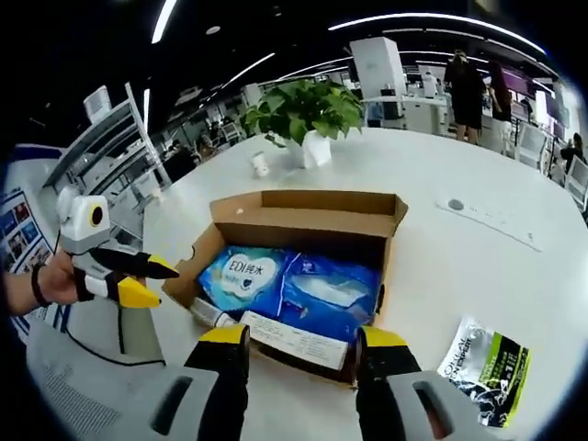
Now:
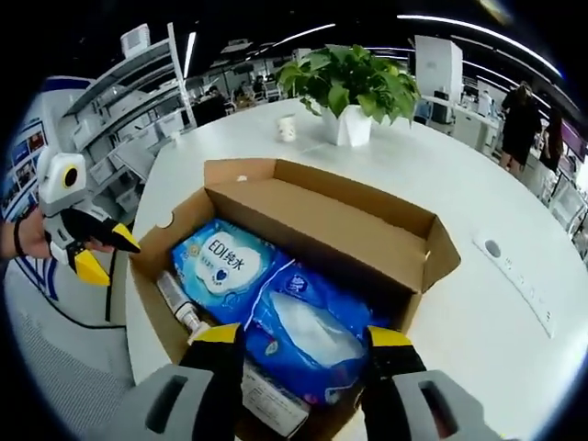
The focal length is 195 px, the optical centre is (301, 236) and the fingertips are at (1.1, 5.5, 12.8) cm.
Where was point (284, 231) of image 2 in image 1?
[287, 234]
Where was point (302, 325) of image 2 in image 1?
[320, 292]
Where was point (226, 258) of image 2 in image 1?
[247, 270]
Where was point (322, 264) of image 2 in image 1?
[321, 248]
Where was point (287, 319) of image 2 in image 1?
[308, 290]
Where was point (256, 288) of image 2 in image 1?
[278, 280]
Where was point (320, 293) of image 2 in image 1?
[325, 267]
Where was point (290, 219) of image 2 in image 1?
[289, 224]
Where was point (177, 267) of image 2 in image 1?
[206, 290]
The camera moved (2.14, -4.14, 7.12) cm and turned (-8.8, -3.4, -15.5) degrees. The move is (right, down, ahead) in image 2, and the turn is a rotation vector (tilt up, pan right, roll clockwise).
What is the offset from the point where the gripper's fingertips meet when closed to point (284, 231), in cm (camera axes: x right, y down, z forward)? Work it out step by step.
Match in image 1: (287, 234)
Lens distortion: small
With the camera's turn undone = (287, 234) rotated by (8.8, 3.4, 15.5) degrees = (303, 202)
Shift in y = 202 − 231 = -29 px
Pixels from centre = 202 − 236 = -34 px
Depth = (focal length × move down − pixels from centre × move ahead) / shift = (195 × (-4.14) − (-34) × 7.12) / (-29) = (-807.3 − (-242.08)) / (-29) = -565.22 / (-29) = 19.5 cm
Right of the camera = (x − centre x) × depth / focal length = (284 − 301) × 19.5 / 195 = -1.7 cm
Down from the camera = (y − centre y) × depth / focal length = (231 − 236) × 19.5 / 195 = -0.5 cm
From the fingertips = (right, down, depth) − fingertips = (-1.7, -0.5, 19.5) − (1.1, 5.5, 12.8) = (-2.8, -6.0, 6.7) cm
Would the fingertips close on that exact spot? no
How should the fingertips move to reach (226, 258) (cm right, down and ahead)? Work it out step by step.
Match in image 1: (247, 270)
Lens distortion: small
With the camera's turn undone = (247, 270) rotated by (8.8, 3.4, 15.5) degrees = (257, 226)
Shift in y = 226 − 258 = -32 px
Pixels from centre = 226 − 236 = -10 px
Depth = (focal length × move down − pixels from centre × move ahead) / shift = (195 × (-4.14) − (-10) × 7.12) / (-32) = (-807.3 − (-71.2)) / (-32) = -736.1 / (-32) = 23.0 cm
Right of the camera ≈ -9.4 cm
Down from the camera ≈ 2.8 cm
From the fingertips = (right, down, depth) − fingertips = (-9.4, 2.8, 23.0) − (1.1, 5.5, 12.8) = (-10.5, -2.7, 10.2) cm
Would the fingertips close on that exact spot? no
